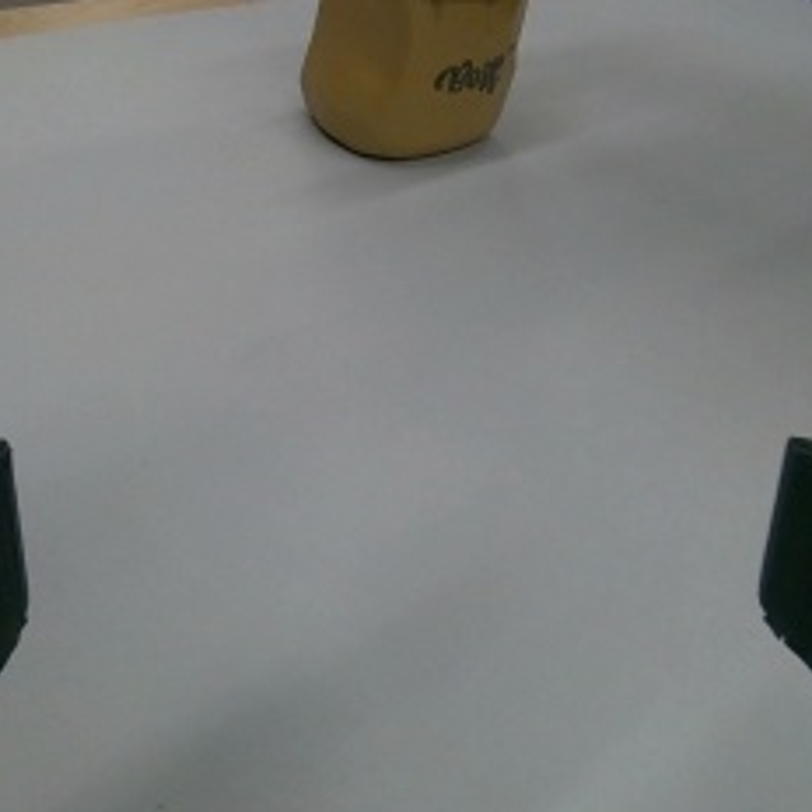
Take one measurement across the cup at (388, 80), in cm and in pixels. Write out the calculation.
Actual size ~ 8.2 cm
Endpoints: (302, 80), (512, 80)
Apparent size = 512 - 302 = 210 px
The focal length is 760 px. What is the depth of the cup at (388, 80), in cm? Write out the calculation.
Depth = focal length * actual size / apparent size = 760 * 8.2 / 210 = 29.7 cm
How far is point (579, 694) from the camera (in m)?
0.149
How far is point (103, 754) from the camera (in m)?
0.132
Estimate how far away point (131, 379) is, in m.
0.199
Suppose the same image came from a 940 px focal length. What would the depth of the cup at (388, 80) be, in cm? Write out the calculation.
Depth = focal length * actual size / apparent size = 940 * 8.2 / 210 = 36.7 cm
